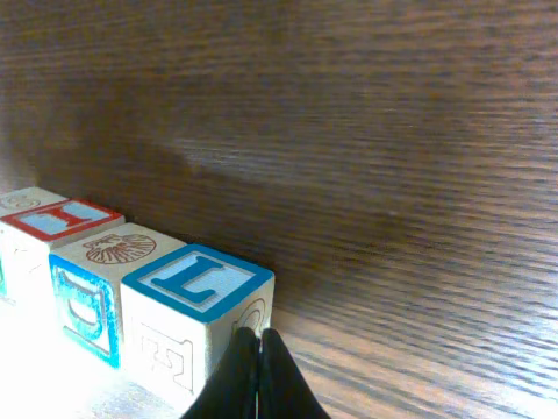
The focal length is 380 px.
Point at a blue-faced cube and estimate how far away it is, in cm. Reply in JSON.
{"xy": [200, 295], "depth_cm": 9.3}
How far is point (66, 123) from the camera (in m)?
0.14
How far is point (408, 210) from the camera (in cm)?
8.5
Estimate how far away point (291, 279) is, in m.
0.11
